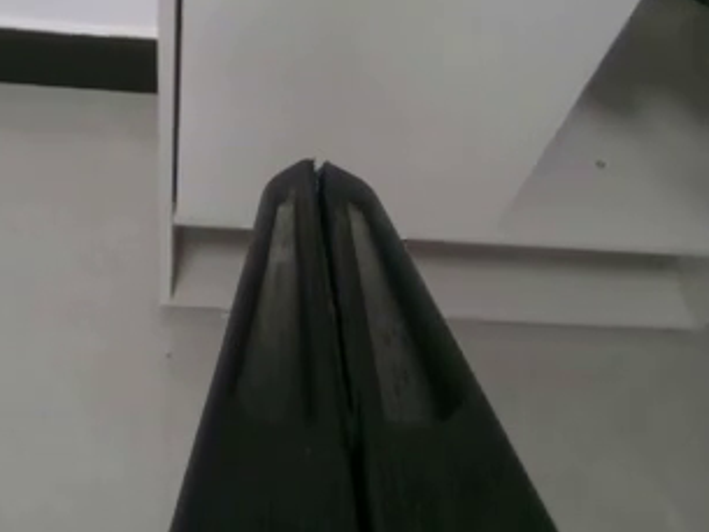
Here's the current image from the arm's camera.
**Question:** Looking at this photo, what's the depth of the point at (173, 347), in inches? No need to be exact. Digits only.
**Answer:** 28

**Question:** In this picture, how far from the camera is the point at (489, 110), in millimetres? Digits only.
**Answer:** 537

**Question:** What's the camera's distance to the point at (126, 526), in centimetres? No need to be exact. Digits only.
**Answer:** 63

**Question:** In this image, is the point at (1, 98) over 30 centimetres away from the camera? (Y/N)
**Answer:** Y.

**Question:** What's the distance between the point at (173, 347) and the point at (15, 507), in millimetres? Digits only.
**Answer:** 196

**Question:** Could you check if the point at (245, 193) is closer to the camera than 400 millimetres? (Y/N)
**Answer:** N.

